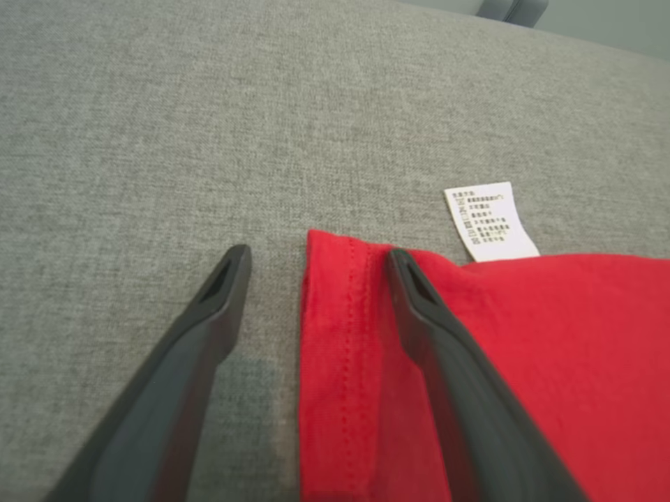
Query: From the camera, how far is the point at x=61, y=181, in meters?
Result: Estimated at 0.092 m.
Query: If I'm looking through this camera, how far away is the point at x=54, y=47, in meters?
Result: I'd say 0.111 m.
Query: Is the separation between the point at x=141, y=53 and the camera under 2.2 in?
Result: no
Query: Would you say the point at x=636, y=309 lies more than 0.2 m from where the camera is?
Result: no
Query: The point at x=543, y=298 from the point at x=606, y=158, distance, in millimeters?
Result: The distance is about 77 mm.
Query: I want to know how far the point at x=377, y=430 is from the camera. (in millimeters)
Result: The point at x=377, y=430 sits about 87 mm away.
